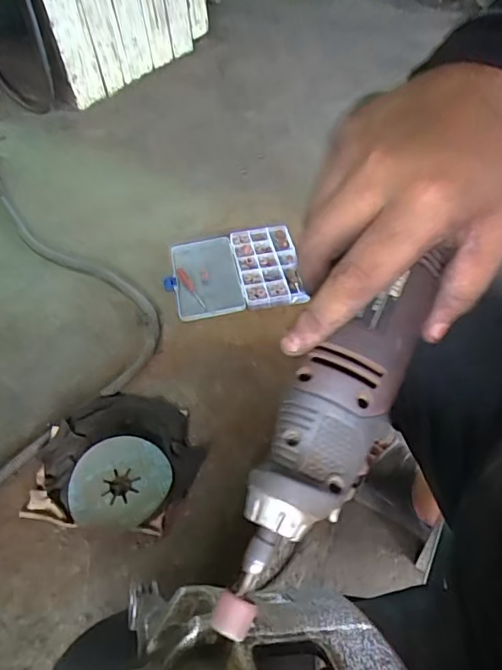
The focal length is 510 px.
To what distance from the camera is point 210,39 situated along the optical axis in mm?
1463

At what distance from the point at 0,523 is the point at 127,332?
0.961 ft

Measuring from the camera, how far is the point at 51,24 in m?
1.167

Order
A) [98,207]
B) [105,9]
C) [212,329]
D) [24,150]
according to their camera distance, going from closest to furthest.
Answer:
[212,329] → [98,207] → [24,150] → [105,9]

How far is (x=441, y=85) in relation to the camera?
0.205 metres

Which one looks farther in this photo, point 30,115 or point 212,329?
point 30,115

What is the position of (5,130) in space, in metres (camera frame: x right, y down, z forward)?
(-0.571, -0.475, 1.187)

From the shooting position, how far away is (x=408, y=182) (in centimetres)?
18.9

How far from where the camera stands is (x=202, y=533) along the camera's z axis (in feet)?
1.751

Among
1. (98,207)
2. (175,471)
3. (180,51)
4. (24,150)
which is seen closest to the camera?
(175,471)

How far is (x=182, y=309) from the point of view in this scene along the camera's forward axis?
0.749m

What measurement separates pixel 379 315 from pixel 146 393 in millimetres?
486

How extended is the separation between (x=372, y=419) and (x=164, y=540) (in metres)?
0.389

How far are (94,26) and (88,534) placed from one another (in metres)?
1.210

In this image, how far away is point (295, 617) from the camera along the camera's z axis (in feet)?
0.784

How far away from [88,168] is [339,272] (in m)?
1.038

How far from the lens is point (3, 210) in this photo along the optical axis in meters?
0.954

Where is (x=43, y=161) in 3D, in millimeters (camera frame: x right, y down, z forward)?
(-451, -377, 1108)

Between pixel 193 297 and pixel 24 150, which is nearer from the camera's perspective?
pixel 193 297

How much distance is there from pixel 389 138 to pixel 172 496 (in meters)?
0.455

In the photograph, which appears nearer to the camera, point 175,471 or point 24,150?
point 175,471

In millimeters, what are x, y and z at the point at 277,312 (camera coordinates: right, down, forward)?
(39, -33, 750)

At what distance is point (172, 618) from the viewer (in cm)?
24.3
